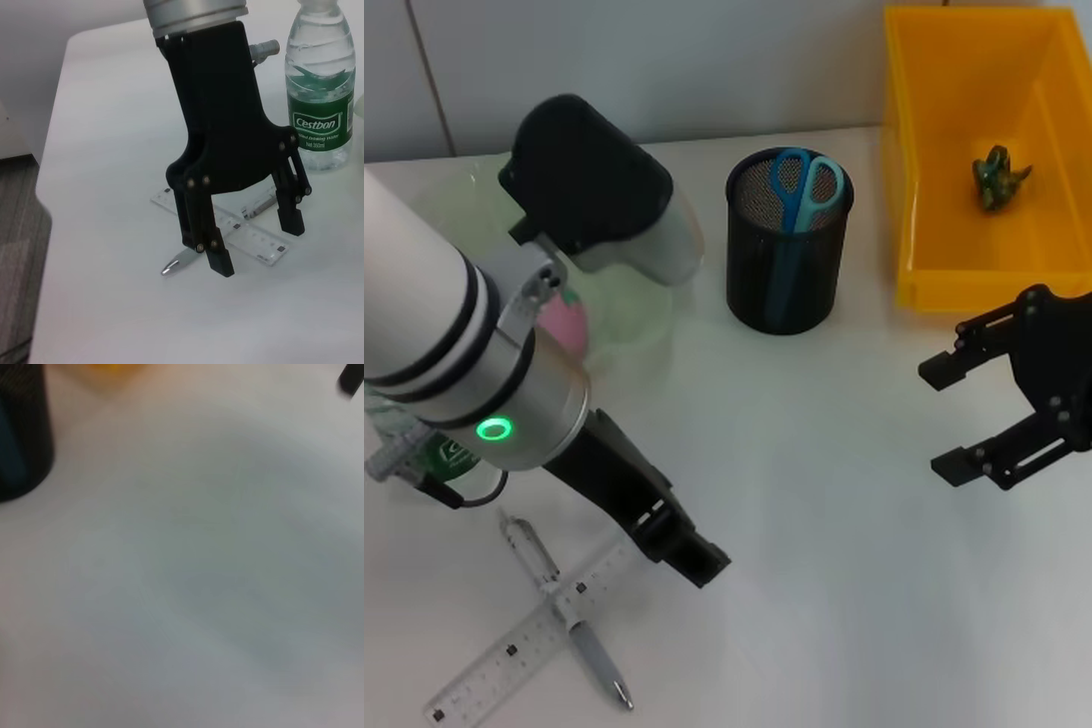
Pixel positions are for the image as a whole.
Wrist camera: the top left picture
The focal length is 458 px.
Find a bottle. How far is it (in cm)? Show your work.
Position in the image: (319, 84)
Edge pixels: (286, 85), (354, 85)
Apparent size = 354 - 286 = 68 px
True size ~ 5.7 cm
Depth = focal length * true size / apparent size = 458 * 5.7 / 68 = 38.4 cm
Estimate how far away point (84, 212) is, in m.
0.445
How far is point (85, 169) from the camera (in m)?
0.495
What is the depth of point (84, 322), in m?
0.354
